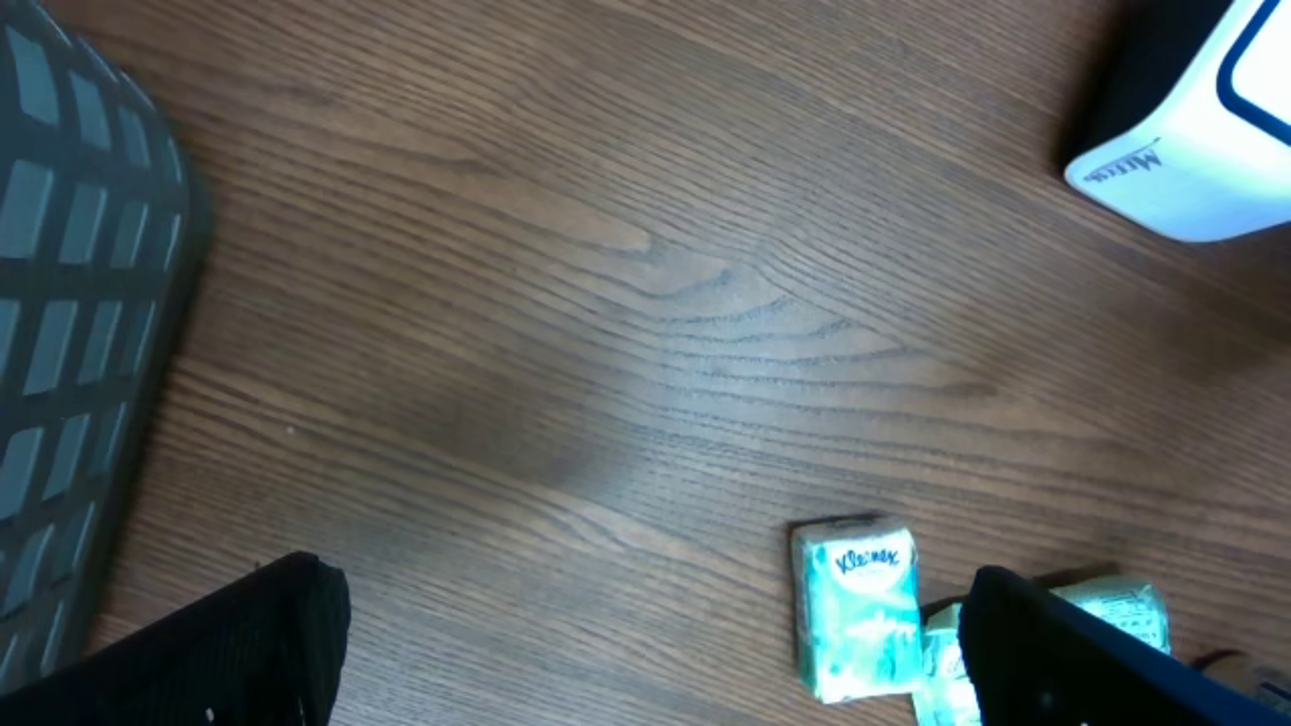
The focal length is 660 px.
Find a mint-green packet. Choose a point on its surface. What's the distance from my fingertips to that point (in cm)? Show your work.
Where the fingertips would meet: at (641, 597), depth: about 9.5 cm
Mint-green packet: at (854, 553), depth: about 28.6 cm
Forward = object depth - fingertip depth = 28.6 - 9.5 = 19.1 cm
Right of the fingertips: about 9.1 cm
Down from the fingertips: about 4.9 cm
Distance = sqrt(forward^2 + right^2 + down^2) = sqrt(19.1^2 + 9.1^2 + 4.9^2) = 21.7 cm
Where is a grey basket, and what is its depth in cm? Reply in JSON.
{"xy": [105, 220], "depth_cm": 18.5}
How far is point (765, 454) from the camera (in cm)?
30.8
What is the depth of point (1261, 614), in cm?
35.3
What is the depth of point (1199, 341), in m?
0.339
